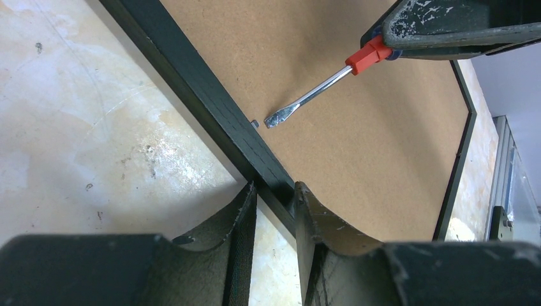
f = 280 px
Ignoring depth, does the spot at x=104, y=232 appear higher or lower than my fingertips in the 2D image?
lower

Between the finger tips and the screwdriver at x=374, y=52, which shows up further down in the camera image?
the finger tips

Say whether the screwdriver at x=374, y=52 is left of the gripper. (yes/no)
no

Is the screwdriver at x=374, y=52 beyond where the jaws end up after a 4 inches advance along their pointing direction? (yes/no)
no

